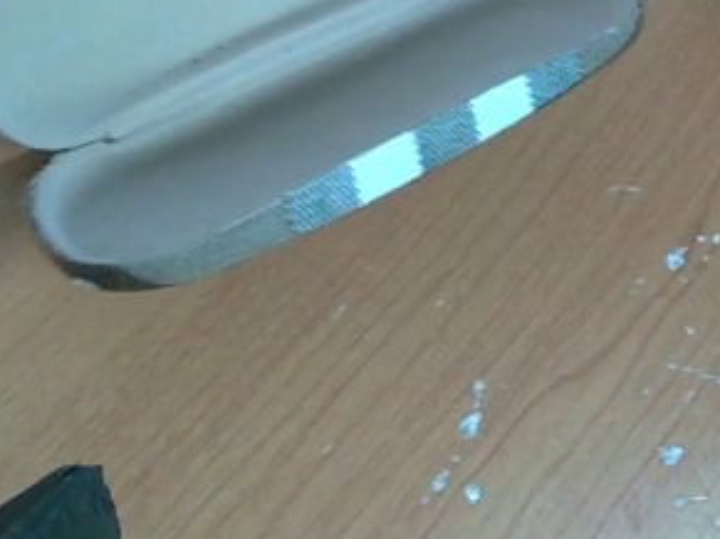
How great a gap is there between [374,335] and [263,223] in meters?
0.064

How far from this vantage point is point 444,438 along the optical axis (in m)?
0.248

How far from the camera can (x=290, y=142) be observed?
0.217 metres

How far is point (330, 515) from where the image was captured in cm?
23.7

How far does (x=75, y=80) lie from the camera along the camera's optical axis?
0.746 feet

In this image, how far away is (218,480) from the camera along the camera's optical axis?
23.2 cm

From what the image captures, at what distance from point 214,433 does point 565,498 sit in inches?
3.60

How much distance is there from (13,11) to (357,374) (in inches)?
4.57

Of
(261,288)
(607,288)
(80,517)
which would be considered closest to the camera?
(80,517)

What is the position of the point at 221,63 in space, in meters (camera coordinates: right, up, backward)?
(-0.035, 0.053, -0.247)

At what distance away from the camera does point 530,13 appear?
251 millimetres

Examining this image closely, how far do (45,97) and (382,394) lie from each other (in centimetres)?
10.7

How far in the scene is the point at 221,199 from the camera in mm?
202

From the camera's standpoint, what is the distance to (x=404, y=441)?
24.6cm

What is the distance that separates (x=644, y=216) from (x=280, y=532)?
0.135 m

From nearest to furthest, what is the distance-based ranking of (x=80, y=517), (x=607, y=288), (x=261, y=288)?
(x=80, y=517) → (x=261, y=288) → (x=607, y=288)

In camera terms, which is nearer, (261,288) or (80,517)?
(80,517)

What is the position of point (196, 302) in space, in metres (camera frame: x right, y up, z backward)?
(-0.039, -0.008, -0.239)

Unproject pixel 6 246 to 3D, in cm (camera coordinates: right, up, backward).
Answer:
(-8.1, 0.6, -23.0)

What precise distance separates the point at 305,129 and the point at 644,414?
124mm

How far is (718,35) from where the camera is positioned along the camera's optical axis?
304 millimetres

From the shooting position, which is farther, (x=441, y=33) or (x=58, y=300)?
(x=441, y=33)

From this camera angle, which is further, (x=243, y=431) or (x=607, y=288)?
(x=607, y=288)
